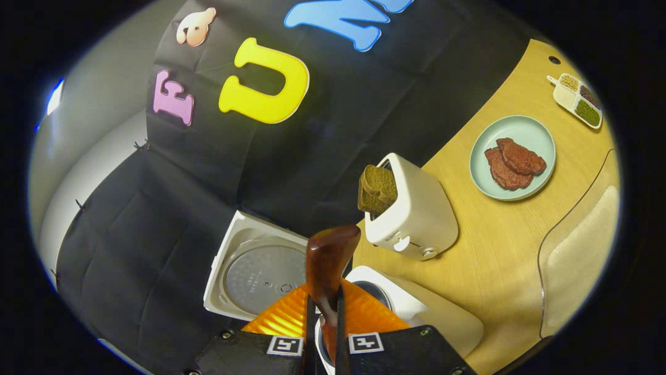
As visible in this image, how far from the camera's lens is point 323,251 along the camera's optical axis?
0.088m

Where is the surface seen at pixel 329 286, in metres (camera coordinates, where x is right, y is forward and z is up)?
(-0.001, 0.099, -0.062)

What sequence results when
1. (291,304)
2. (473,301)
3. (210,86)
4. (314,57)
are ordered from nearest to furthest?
(291,304)
(473,301)
(314,57)
(210,86)

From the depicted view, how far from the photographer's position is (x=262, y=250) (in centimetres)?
29.0

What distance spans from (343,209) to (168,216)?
0.955 meters

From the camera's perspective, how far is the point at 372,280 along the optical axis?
11.38 inches

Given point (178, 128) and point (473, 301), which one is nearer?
point (473, 301)

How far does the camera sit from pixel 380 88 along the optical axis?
49.1cm

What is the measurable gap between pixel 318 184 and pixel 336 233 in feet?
2.101

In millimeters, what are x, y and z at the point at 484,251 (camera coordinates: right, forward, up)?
(282, 268, -128)

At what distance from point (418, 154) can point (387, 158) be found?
0.215 m

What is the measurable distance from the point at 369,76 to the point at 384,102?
98 mm

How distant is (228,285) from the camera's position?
0.859ft

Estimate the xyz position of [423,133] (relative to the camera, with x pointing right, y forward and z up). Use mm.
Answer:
(282, 555, 192)

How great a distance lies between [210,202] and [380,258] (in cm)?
79.8

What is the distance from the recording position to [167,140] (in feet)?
2.264

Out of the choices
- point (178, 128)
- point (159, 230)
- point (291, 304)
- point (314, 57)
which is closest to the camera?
point (291, 304)

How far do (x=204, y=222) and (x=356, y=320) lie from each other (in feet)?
3.717

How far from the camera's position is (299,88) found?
531 millimetres

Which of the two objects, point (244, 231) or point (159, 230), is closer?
point (244, 231)

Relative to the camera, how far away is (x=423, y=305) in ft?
0.594

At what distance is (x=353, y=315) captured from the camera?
0.277 ft

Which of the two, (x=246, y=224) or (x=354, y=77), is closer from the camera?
(x=246, y=224)
